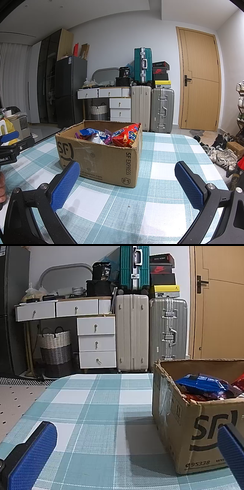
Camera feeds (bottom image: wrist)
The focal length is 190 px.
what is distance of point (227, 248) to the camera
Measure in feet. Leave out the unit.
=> 6.2
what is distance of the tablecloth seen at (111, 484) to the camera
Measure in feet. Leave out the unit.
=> 0.7
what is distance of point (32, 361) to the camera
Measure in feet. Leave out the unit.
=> 6.3
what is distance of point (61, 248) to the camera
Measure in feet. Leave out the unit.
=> 6.1
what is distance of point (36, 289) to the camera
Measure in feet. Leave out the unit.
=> 6.4
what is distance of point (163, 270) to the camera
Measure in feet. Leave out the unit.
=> 5.6
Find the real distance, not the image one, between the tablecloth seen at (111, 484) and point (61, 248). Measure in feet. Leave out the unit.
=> 7.8
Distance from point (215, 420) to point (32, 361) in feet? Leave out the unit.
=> 6.7
